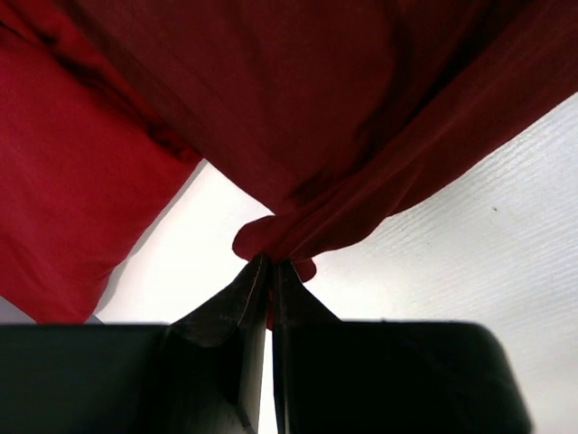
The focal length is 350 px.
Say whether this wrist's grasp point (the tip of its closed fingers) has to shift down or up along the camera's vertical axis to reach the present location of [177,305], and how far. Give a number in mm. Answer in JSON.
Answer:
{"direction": "down", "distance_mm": 55}

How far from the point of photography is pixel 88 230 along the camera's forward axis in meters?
0.234

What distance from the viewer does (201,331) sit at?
2.79 inches

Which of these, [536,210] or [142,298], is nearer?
[536,210]

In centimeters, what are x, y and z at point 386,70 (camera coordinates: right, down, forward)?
(4.8, -7.3, 16.8)

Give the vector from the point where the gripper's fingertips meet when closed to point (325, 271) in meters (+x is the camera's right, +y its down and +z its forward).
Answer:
(0.032, 0.016, 0.089)

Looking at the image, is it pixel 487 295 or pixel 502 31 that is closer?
pixel 502 31

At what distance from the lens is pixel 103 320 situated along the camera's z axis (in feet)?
1.168

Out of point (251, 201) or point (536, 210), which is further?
point (251, 201)

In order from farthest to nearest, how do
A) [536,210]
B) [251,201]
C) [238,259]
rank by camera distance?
[238,259] → [251,201] → [536,210]

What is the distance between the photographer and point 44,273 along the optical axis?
28.9 centimetres

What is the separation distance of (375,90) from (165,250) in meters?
0.194

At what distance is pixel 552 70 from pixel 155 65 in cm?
19.5

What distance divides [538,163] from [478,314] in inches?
3.83

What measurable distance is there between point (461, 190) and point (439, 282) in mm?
61

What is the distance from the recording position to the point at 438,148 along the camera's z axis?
0.173 m

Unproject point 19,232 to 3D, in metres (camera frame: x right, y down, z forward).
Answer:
(-0.215, 0.008, 0.281)

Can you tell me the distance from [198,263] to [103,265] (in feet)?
0.228

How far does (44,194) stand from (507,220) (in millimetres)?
278

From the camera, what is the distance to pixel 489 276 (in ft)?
0.662

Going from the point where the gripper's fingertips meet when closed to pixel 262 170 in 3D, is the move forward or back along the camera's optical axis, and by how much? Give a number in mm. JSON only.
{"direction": "forward", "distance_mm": 66}

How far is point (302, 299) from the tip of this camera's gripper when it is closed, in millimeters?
56

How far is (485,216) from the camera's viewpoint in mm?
187

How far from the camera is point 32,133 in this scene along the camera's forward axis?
20.1 cm

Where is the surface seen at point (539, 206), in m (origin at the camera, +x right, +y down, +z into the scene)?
(0.128, -0.008, 0.176)

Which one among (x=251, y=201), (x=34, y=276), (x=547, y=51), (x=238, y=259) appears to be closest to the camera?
(x=547, y=51)

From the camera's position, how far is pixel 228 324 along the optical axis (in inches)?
3.02
